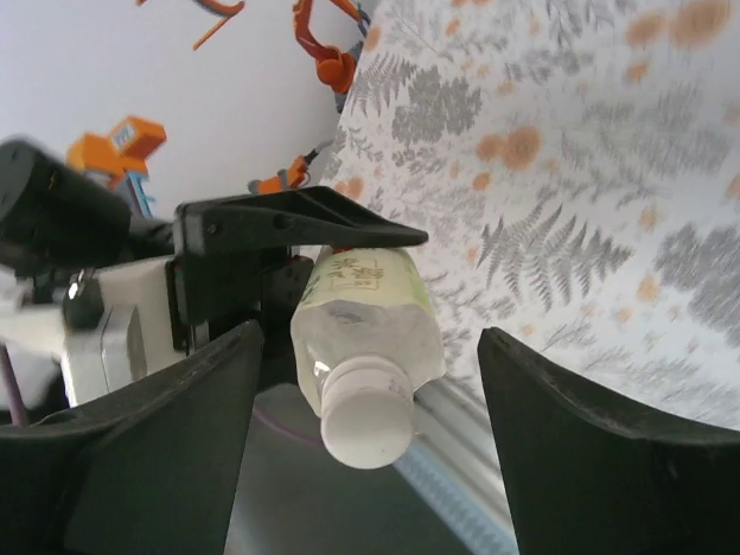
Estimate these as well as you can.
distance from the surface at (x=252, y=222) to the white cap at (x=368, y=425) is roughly 12 cm
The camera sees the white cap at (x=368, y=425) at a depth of 14 cm.
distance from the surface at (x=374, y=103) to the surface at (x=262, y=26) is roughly 21 cm
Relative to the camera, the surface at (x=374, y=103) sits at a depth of 69 cm.
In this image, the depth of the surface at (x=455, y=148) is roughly 55 cm.
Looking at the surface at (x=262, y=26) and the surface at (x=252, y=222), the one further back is the surface at (x=262, y=26).
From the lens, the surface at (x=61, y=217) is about 24 cm away.
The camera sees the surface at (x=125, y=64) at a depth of 62 cm.
